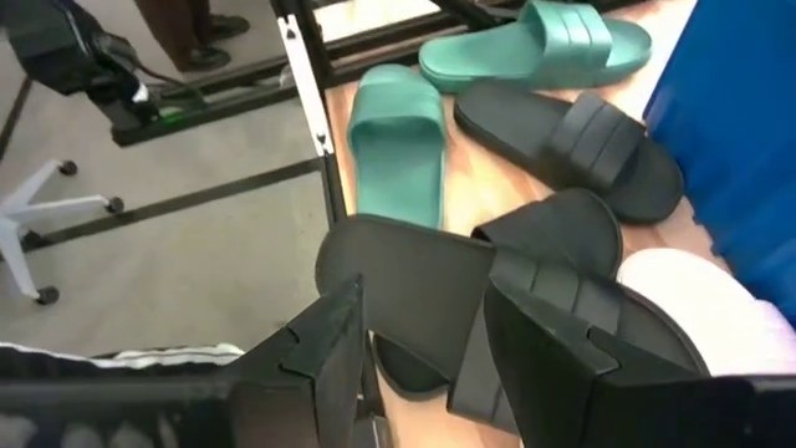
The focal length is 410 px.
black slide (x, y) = (411, 286)
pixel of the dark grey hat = no dark grey hat in this image
